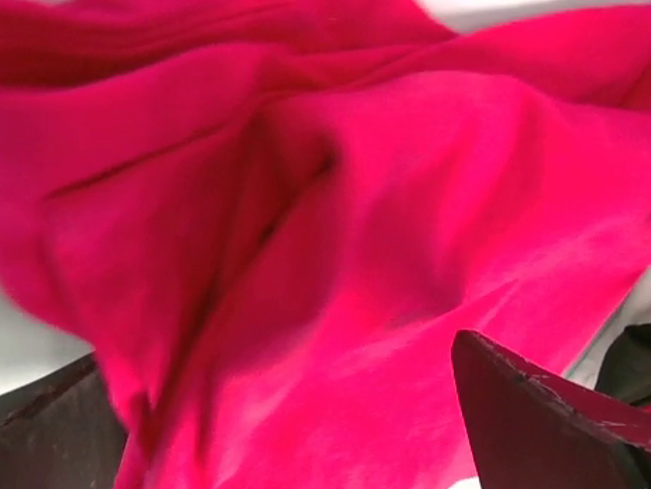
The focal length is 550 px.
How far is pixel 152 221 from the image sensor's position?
0.109 m

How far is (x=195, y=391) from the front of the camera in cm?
12.1

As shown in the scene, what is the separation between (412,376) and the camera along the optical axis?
0.171 meters

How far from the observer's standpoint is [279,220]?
11.3 cm

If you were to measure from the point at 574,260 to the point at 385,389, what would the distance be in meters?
0.073

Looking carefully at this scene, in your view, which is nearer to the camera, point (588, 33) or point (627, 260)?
point (588, 33)

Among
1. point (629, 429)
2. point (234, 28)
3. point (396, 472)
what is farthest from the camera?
point (396, 472)

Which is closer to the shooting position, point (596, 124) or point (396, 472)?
point (596, 124)

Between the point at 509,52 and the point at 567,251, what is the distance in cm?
6.0

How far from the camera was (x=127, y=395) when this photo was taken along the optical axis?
0.415 feet

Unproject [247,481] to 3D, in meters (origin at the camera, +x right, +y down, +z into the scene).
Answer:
(-0.022, 0.065, 0.147)

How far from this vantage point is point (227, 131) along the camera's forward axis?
0.350 feet

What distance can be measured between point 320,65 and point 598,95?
87 mm

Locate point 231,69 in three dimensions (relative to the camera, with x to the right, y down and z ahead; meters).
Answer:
(-0.017, -0.032, 0.102)

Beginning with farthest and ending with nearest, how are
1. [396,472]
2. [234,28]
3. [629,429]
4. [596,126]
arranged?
1. [396,472]
2. [596,126]
3. [234,28]
4. [629,429]

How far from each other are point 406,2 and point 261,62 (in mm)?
37

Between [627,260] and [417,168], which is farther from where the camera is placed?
[627,260]

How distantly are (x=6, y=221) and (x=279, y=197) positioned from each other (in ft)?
0.168

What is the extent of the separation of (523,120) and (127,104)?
0.086 metres

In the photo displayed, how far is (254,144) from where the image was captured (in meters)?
0.109

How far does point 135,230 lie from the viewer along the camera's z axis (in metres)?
0.108

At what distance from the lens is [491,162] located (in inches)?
4.90

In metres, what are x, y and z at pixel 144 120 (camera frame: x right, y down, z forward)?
(-0.033, -0.022, 0.098)
